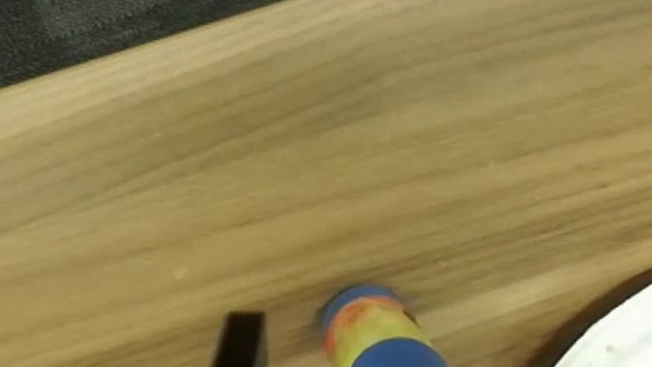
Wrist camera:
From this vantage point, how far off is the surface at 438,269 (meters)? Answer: 0.310 meters
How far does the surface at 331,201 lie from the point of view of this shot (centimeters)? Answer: 29.8 centimeters
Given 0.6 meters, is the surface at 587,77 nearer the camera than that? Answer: Yep
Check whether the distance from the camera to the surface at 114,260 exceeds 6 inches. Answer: Yep
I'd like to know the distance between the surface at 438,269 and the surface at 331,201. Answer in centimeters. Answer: 4.7 centimeters
